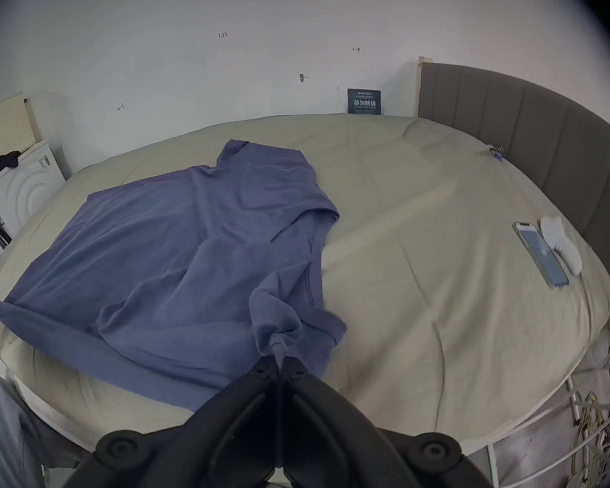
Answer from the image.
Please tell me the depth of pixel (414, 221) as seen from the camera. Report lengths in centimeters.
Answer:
29.2 centimeters
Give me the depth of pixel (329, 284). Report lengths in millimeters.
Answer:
219 millimeters
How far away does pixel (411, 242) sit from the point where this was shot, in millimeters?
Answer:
262 millimeters
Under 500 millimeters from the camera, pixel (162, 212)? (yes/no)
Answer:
yes
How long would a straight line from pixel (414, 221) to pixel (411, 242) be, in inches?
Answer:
1.9 inches
